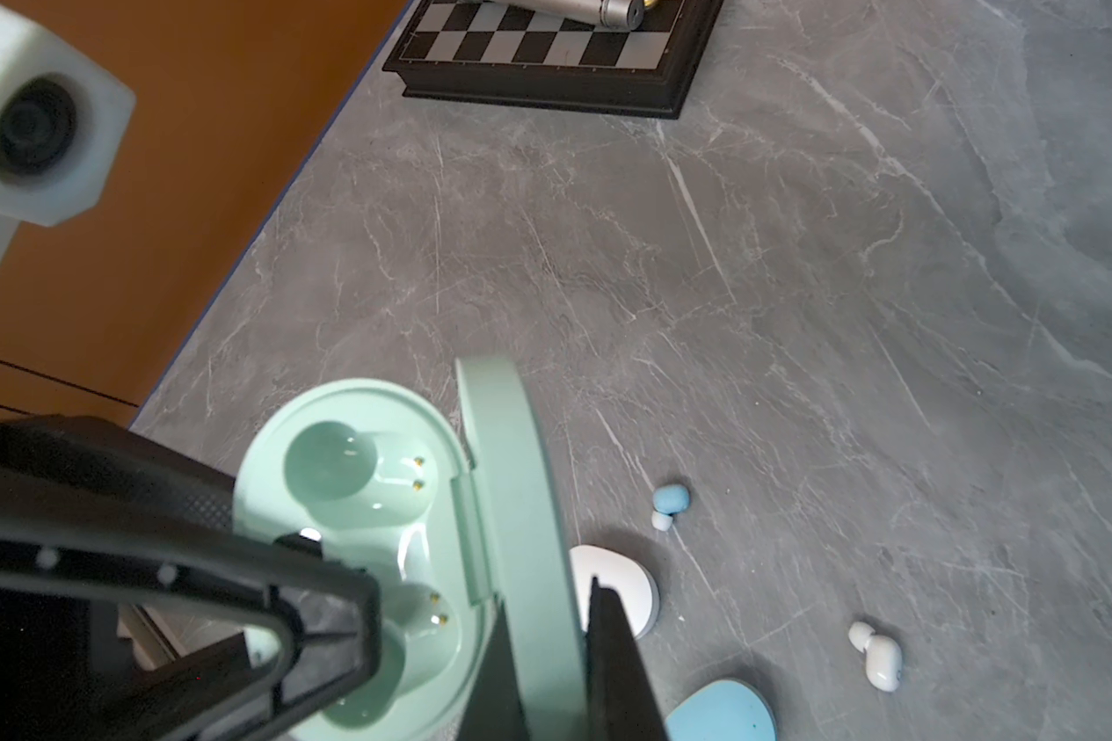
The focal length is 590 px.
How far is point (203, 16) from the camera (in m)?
0.590
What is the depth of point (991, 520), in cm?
29.5
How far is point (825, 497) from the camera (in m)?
0.326
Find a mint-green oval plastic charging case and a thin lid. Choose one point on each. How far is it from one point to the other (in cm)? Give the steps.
Mint-green oval plastic charging case: pixel (341, 475), depth ≈ 10.4 cm
Thin lid: pixel (505, 446), depth ≈ 8.7 cm
Offset in the image plane ≈ 3.2 cm
Depth offset = 10.4 - 8.7 = 1.7 cm
Distance = sqrt(offset in the image plane^2 + depth offset^2) = sqrt(3.2^2 + 1.7^2) = 3.6 cm
